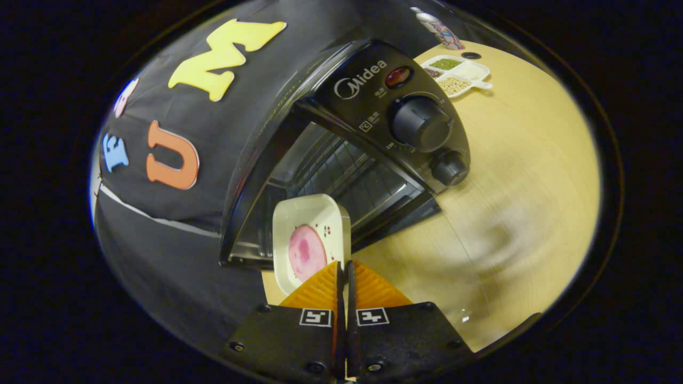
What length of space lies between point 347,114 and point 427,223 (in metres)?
0.186

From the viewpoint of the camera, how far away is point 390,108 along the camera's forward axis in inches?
3.12

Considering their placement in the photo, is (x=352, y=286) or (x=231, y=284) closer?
(x=352, y=286)

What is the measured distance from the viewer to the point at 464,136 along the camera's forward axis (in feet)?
0.365

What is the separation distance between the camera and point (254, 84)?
306mm

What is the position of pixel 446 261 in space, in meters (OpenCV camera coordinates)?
(0.128, 0.091, 0.167)

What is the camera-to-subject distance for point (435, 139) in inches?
3.46

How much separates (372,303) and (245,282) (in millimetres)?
991

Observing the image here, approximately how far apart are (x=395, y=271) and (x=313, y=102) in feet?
0.784

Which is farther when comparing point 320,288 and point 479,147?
point 479,147

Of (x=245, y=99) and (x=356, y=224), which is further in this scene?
(x=245, y=99)

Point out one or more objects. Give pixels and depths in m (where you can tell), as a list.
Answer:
- wire rack (341, 170)
- cream plate (315, 213)
- black electric oven (368, 96): 0.072 m
- can (440, 32)

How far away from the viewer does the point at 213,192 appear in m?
0.494

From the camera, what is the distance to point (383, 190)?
0.217m

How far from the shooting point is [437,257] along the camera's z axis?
0.582 feet

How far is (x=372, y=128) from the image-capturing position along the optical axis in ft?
0.292

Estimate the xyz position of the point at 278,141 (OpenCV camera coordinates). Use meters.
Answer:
(-0.038, -0.036, 0.092)

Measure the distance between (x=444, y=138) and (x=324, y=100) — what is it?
7.7 centimetres
